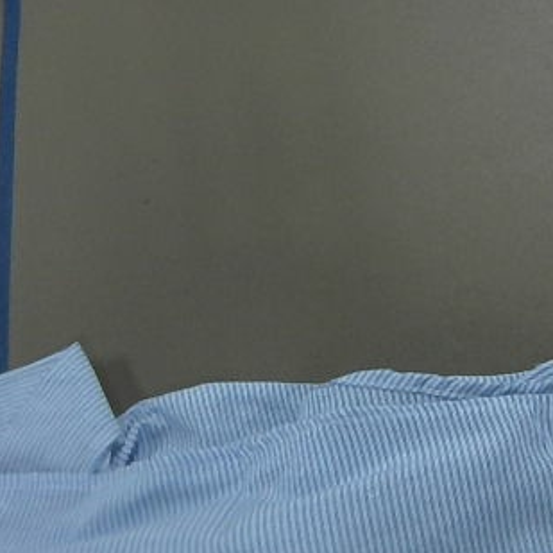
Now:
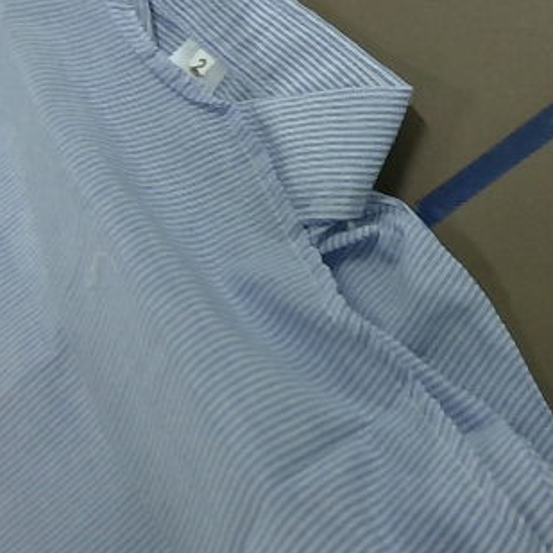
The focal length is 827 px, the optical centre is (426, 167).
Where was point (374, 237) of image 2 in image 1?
out of view
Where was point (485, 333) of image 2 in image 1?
out of view
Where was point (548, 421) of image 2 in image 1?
out of view
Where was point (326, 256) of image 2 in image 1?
out of view
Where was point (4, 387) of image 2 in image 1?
out of view
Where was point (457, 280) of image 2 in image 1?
out of view
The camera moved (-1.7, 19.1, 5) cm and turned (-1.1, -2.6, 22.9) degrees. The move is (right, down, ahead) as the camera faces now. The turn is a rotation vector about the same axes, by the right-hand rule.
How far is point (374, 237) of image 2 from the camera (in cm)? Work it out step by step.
Same point in image 1: out of view, so can't triangulate
Estimated depth ≈ 26.4 cm
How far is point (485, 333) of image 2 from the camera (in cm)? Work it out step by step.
Same point in image 1: out of view, so can't triangulate
Estimated depth ≈ 24.6 cm
